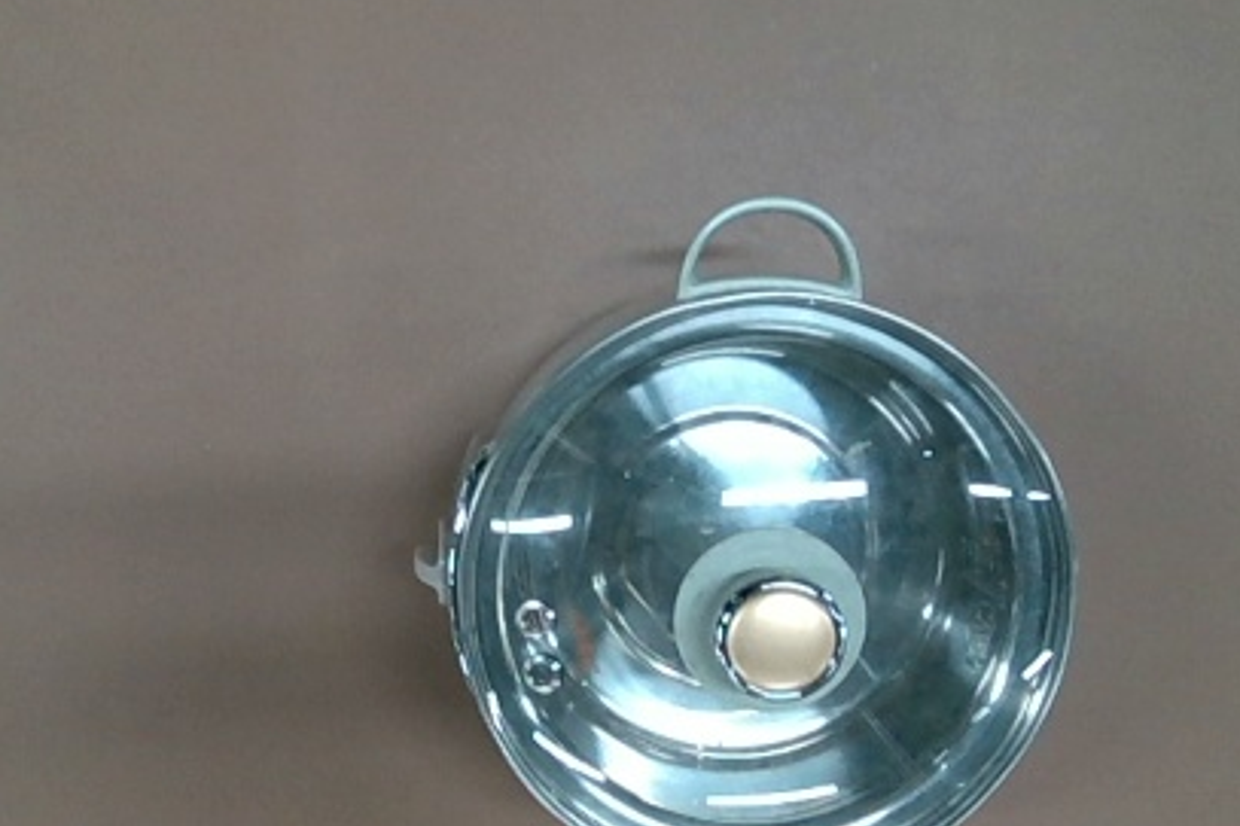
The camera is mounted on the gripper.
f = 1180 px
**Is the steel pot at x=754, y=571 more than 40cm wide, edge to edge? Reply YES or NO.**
NO

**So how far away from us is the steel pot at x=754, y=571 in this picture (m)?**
0.427m

